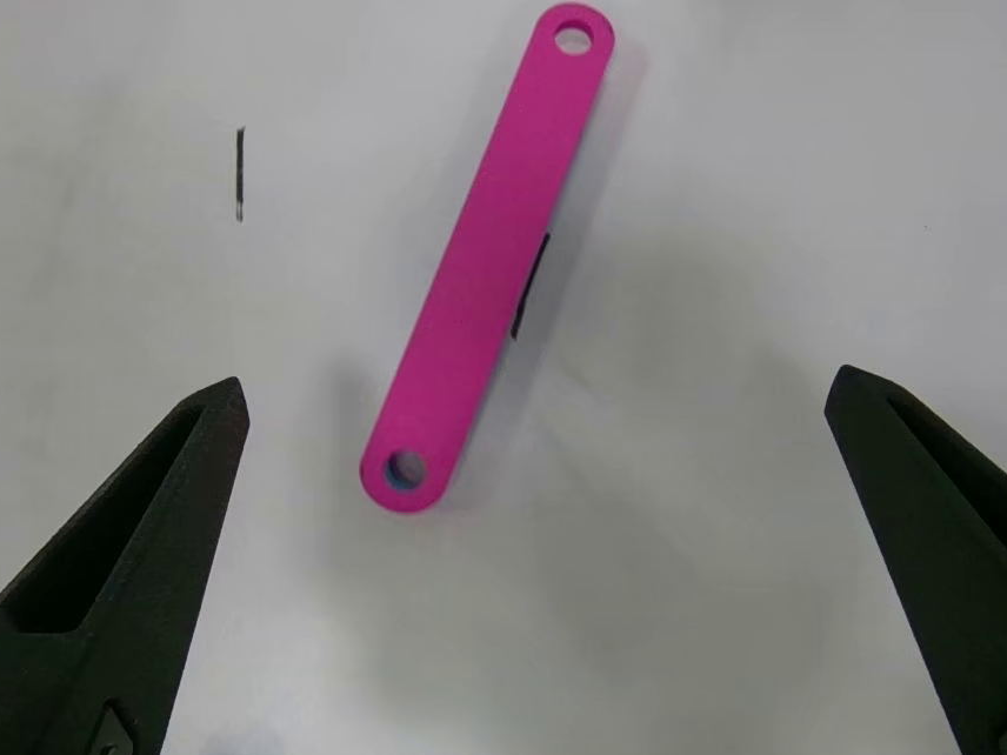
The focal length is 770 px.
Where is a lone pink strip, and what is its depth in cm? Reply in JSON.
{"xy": [484, 265], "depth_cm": 17.3}
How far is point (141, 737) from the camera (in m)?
0.09
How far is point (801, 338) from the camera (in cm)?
18.3
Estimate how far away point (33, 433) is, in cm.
18.0
